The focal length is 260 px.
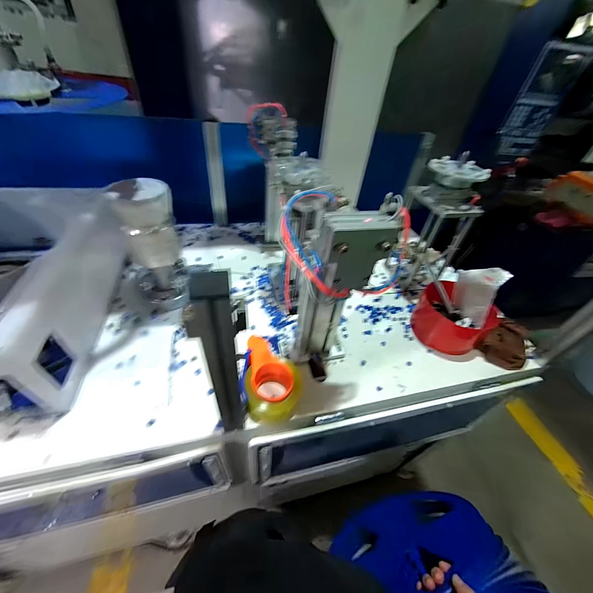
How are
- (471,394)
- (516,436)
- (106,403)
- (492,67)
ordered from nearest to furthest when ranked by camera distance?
(106,403) < (471,394) < (492,67) < (516,436)

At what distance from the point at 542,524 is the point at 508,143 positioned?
165.7cm

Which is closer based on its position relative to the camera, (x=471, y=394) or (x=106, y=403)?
(x=106, y=403)

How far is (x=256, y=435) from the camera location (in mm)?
499

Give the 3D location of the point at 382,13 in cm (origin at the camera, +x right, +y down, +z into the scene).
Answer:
(21.0, -69.2, 64.4)

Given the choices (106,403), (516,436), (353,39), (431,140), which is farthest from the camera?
(516,436)

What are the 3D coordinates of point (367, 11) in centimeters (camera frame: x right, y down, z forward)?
(17.5, -69.6, 64.5)

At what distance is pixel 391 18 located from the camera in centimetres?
65.1

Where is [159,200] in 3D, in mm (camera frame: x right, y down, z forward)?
(-269, -190, 520)

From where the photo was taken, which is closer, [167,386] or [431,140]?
[167,386]

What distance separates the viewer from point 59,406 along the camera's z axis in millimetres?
477

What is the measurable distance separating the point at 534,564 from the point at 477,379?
1.094m

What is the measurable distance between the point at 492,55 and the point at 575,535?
1.957 metres

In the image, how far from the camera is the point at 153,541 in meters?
1.067

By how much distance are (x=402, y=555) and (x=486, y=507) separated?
0.949m

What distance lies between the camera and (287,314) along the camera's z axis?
70.8cm

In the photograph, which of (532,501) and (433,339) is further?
(532,501)

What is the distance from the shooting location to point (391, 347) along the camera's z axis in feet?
2.145

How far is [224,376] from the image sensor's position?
0.360 meters

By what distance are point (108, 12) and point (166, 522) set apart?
5.697ft

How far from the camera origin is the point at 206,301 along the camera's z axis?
0.851 feet

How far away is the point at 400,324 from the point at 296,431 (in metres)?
0.390

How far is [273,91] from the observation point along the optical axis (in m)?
1.372
